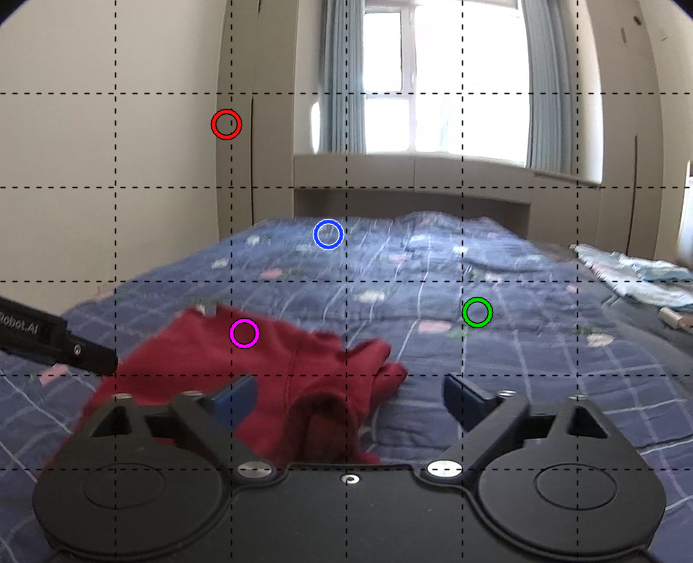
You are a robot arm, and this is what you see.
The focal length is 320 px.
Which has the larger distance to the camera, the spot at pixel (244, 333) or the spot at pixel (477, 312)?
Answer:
spot at pixel (477, 312)
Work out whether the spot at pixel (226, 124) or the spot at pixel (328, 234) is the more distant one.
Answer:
spot at pixel (226, 124)
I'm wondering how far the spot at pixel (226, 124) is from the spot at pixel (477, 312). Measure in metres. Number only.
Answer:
1.99
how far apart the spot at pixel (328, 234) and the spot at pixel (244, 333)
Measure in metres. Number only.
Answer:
0.78
